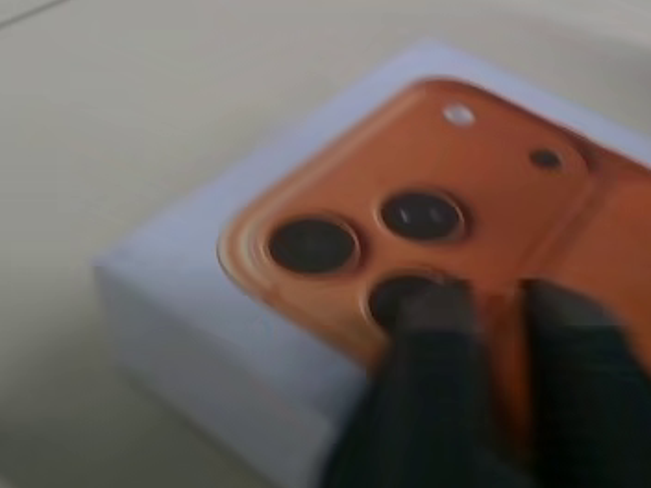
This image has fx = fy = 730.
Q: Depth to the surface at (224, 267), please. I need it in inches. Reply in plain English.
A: Depth: 4.3 inches.
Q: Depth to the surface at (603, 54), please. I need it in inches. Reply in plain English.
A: Depth: 8.6 inches.
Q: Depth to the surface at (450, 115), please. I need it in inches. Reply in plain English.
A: Depth: 5.6 inches.
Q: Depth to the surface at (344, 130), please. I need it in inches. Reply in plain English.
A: Depth: 5.4 inches.
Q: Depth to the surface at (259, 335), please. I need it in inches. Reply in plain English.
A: Depth: 4.0 inches.
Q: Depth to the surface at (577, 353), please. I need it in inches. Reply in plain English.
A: Depth: 2.9 inches.
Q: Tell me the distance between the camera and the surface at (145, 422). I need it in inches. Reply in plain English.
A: Looks like 4.7 inches.
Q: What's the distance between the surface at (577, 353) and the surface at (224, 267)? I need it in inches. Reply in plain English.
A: Close to 2.1 inches.
